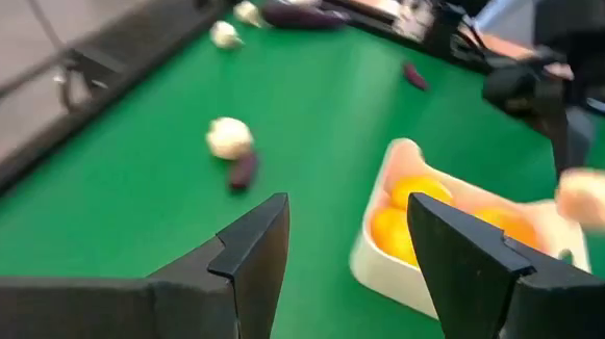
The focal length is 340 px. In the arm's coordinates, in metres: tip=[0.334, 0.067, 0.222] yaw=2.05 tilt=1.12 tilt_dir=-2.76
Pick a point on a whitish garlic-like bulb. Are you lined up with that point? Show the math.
Whitish garlic-like bulb: at (590, 205)
Going straight down, the gripper lands: below the picture
Gap right in the picture ≈ 0.175 m
Gap up in the picture ≈ 0.062 m
Picture right, in the arm's axes = (cos(yaw), sin(yaw)) = (cos(2.05), sin(2.05)) = (-0.461, 0.887)
Picture up, in the arm's axes = (-sin(yaw), cos(yaw)) = (-0.887, -0.461)
Move = gap right · picture right + gap up · picture up = 0.175 · (-0.461, 0.887) + 0.062 · (-0.887, -0.461) = (-0.136, 0.127) m
New position = tip + move = (0.334, 0.067) + (-0.136, 0.127) = (0.198, 0.194) m
Distance to move = √((-0.136)² + 0.127²) = 0.186 m
Lined up (within 0.02 m)? 0.186 ≥ 0.02, so no
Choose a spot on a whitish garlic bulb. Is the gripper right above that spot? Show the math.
Whitish garlic bulb: at (229, 140)
Going straight down, the gripper lands: below the picture
Gap right in the picture ≈ -0.075 m
Gap up in the picture ≈ 0.201 m
Picture right, in the arm's axes = (cos(yaw), sin(yaw)) = (cos(2.05), sin(2.05)) = (-0.461, 0.887)
Picture up, in the arm's axes = (-sin(yaw), cos(yaw)) = (-0.887, -0.461)
Move = gap right · picture right + gap up · picture up = -0.075 · (-0.461, 0.887) + 0.201 · (-0.887, -0.461) = (-0.144, -0.159) m
New position = tip + move = (0.334, 0.067) + (-0.144, -0.159) = (0.190, -0.092) m
Distance to move = √((-0.144)² + (-0.159)²) = 0.215 m
Lined up (within 0.02 m)? 0.215 ≥ 0.02, so no
